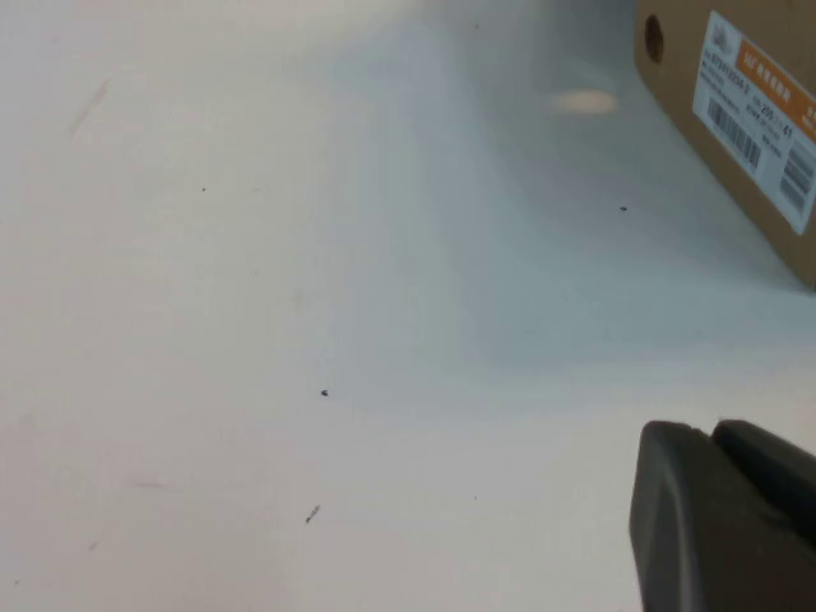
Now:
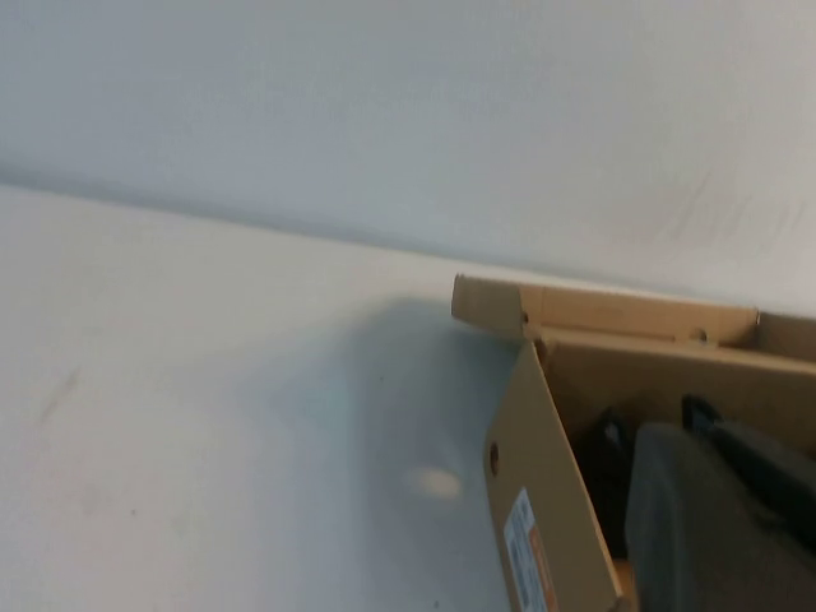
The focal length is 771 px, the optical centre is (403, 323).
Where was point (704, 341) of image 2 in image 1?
out of view
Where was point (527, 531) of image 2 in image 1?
[731, 61]
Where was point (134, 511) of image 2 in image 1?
[203, 186]
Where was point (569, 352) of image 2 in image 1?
out of view
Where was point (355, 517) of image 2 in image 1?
[484, 147]
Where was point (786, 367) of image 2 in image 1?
out of view
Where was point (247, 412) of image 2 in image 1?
[320, 85]
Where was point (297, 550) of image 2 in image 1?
[418, 186]
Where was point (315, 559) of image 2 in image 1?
[444, 190]
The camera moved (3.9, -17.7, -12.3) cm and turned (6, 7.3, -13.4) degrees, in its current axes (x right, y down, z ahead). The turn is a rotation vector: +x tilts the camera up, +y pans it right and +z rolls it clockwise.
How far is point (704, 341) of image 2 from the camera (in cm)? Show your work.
In image 1: out of view, so can't triangulate
Estimated depth: about 79.8 cm
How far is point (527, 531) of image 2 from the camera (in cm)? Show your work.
In image 1: (731, 61)
Lens distortion: small
With the camera's turn undone = (731, 61) rotated by (-6, -7.3, 13.4) degrees = (653, 223)
Disparity in y = 223 - 531 = -308 px
Pixels from centre = 223 - 323 = -100 px
Depth = (focal length * move down - pixels from centre * move ahead) / disparity = (771 * (-17.7) - (-100) * (-12.3)) / (-308) = (-13646.7 - 1230) / (-308) = -14876.7 / (-308) = 48.3 cm
